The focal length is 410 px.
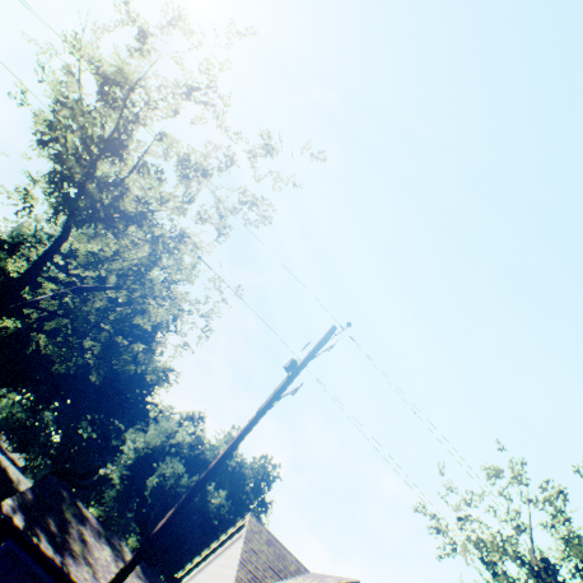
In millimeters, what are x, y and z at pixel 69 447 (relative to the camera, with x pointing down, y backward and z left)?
(27165, -74074, 38103)

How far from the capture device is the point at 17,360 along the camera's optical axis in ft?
132

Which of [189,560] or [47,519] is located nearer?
[47,519]

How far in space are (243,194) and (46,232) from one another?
88.5 ft

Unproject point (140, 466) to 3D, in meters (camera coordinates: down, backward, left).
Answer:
(22.14, -52.99, 18.73)

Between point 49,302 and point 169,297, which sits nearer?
point 49,302

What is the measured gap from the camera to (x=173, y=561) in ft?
157

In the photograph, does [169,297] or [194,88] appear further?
[169,297]

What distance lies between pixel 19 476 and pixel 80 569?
3692cm

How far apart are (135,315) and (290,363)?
38.8 ft

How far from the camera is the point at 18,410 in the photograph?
263ft

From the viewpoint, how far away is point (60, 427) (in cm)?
7583

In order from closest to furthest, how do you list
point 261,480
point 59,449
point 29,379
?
point 29,379 → point 261,480 → point 59,449

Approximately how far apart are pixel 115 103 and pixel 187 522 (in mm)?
46940

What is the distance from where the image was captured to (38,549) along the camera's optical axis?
16.6 m

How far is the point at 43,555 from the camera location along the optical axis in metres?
17.5

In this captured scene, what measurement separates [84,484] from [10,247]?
5978cm

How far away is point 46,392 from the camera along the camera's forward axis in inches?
1836

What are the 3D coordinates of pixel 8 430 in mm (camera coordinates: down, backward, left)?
(25607, -79100, 51295)

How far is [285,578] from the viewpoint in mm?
23550

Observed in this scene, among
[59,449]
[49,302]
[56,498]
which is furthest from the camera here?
[59,449]

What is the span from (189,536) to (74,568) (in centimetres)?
3868

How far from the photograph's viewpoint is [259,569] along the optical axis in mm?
22270
